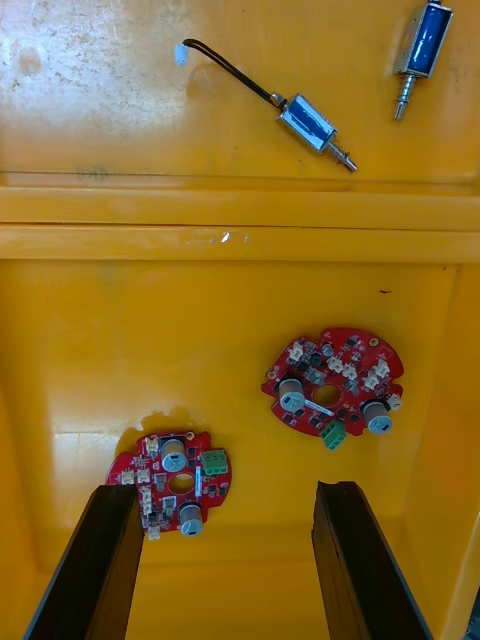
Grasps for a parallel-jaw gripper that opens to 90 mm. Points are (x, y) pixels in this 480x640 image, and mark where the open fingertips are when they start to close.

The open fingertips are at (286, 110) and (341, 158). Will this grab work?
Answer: No

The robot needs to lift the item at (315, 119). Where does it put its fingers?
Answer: [[293, 163], [335, 104]]

